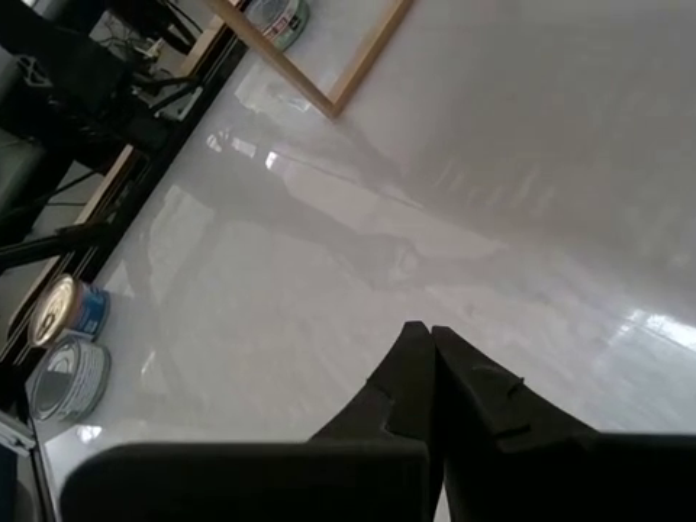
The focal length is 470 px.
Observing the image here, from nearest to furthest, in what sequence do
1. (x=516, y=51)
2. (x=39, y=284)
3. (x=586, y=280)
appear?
(x=586, y=280) → (x=516, y=51) → (x=39, y=284)

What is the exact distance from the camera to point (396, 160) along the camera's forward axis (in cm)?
37.1

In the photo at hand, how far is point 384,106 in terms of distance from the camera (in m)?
0.407

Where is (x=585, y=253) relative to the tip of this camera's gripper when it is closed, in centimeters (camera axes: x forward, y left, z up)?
(14.2, -11.4, 2.3)

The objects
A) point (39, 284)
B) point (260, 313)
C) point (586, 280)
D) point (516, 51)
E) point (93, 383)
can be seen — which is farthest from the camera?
point (39, 284)

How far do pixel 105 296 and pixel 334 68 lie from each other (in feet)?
1.223

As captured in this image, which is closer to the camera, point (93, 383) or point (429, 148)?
point (429, 148)

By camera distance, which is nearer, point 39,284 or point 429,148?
point 429,148

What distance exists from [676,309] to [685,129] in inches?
4.11

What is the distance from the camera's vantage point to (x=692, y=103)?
0.802 feet

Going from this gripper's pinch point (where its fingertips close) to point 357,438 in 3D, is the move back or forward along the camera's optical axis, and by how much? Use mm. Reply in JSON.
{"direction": "back", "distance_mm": 51}

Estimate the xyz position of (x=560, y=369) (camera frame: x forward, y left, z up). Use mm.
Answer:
(235, -112, -57)

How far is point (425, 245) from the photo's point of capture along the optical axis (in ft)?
1.052

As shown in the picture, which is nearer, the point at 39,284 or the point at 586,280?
the point at 586,280

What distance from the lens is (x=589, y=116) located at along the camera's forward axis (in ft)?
0.920

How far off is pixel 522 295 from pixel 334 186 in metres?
0.202

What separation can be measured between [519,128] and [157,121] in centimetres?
48.3

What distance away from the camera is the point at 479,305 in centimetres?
27.8

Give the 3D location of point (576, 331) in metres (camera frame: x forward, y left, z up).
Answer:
(0.237, -0.122, -0.037)

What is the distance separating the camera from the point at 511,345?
25.6 centimetres

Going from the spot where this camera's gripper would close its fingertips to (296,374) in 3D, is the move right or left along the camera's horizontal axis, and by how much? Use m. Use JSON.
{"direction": "left", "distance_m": 0.056}

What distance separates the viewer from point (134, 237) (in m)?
0.604

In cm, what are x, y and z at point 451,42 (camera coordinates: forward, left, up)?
(38.5, -8.8, 18.5)

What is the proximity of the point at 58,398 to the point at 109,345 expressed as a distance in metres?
0.069

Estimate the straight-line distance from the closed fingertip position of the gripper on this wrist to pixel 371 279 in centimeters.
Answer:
23.1

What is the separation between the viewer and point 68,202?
0.794 meters

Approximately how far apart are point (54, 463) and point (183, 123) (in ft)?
1.359
